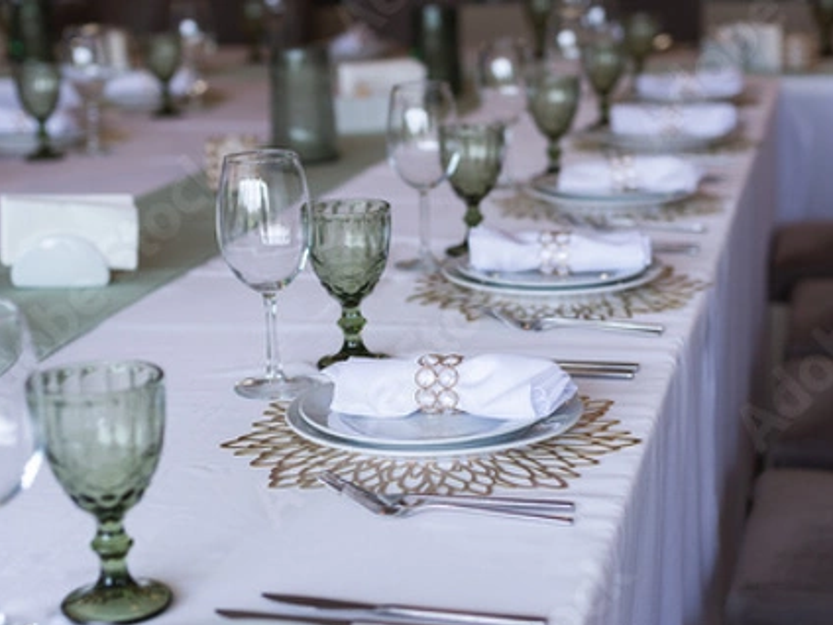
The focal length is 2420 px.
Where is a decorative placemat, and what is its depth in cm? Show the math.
Position in the image: (435, 472)
Opposite edges: (222, 445), (639, 441)
Span in the image = √((639 - 222)² + (445 - 441)²) = 417 px
True span ≈ 33.2 cm
Depth = focal length · true span / span in the image = 2420 · 33.2 / 417 = 192.7 cm
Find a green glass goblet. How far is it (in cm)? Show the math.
Position in the image: (105, 470)
Opposite edges: (95, 364), (120, 622)
Span in the image = √((120 - 95)² + (622 - 364)²) = 259 px
True span ≈ 17.1 cm
Depth = focal length · true span / span in the image = 2420 · 17.1 / 259 = 159.8 cm
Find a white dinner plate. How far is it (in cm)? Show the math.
Position in the image: (443, 447)
Opposite edges: (293, 431), (580, 415)
Span in the image = √((580 - 293)² + (431 - 415)²) = 287 px
True span ≈ 23.3 cm
Depth = focal length · true span / span in the image = 2420 · 23.3 / 287 = 196.5 cm
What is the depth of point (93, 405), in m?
1.583
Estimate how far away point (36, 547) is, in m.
1.768
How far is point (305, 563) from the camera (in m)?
1.730
